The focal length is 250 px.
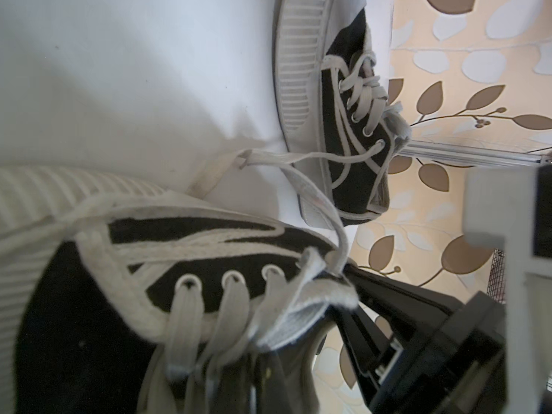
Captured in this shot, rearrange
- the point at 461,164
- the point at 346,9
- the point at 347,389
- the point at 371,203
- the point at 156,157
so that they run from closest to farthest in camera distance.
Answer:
1. the point at 156,157
2. the point at 346,9
3. the point at 371,203
4. the point at 347,389
5. the point at 461,164

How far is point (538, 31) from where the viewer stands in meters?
0.463

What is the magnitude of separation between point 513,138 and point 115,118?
2.895 feet

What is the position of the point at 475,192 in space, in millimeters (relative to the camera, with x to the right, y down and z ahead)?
(95, -7, 129)

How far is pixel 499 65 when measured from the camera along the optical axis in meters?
0.532

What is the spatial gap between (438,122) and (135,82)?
0.806 m

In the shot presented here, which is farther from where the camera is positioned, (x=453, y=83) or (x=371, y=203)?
(x=453, y=83)

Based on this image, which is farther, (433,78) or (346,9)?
(433,78)

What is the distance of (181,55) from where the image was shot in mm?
104

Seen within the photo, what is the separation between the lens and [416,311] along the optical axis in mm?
152

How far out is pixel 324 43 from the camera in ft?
0.510

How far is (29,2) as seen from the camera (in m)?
0.060

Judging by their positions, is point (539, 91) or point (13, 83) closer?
point (13, 83)

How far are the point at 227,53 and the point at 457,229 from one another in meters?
0.793

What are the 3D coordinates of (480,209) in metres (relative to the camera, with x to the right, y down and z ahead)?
(0.097, 0.001, 0.128)

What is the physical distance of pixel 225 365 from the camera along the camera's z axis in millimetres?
76

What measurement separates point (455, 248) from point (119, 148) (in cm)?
82.1

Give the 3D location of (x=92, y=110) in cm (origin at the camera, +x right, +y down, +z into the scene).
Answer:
(-6.3, -3.1, 8.0)

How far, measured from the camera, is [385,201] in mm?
288

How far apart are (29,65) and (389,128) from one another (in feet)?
0.727

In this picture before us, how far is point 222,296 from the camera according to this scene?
84 millimetres

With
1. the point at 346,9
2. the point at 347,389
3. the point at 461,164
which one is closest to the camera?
the point at 346,9

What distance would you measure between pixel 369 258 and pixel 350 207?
566 mm
